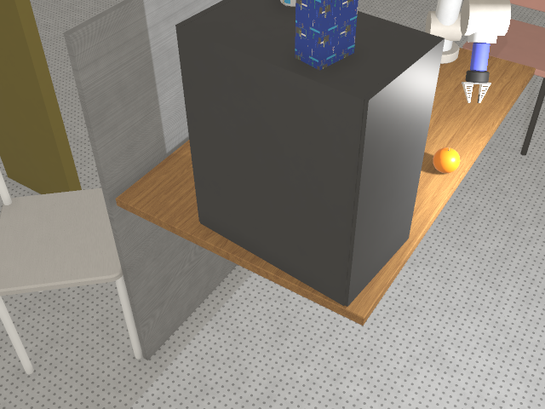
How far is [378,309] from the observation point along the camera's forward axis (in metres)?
2.471

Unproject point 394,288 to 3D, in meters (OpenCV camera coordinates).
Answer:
(0.480, 0.329, 2.548)

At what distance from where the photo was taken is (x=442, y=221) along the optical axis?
2.825 m

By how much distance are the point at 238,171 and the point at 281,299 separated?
112.9 centimetres

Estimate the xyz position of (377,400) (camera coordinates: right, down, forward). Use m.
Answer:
(0.354, 0.660, 2.183)

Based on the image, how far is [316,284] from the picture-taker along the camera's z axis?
152.7 centimetres

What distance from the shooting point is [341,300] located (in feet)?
4.910

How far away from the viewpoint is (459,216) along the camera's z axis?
2.848 m

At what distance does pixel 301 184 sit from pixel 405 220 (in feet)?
1.157

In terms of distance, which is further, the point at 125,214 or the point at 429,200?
the point at 125,214

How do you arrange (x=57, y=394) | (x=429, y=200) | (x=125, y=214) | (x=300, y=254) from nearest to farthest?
(x=300, y=254), (x=429, y=200), (x=125, y=214), (x=57, y=394)

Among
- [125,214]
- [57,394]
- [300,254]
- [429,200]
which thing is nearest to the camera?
[300,254]

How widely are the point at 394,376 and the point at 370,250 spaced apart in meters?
0.951

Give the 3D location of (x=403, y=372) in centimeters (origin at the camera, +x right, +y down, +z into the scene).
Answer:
(45.6, 58.6, 226.3)

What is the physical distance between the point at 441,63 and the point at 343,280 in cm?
118.0

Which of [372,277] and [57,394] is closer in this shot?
[372,277]

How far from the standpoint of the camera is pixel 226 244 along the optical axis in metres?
1.657

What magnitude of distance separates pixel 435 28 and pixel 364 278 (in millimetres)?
1126

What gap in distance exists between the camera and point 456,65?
7.574 feet

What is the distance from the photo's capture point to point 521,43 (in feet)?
10.039

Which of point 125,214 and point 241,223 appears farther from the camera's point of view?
point 125,214

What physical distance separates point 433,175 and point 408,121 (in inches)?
22.48

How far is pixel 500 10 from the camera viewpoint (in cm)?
176.1
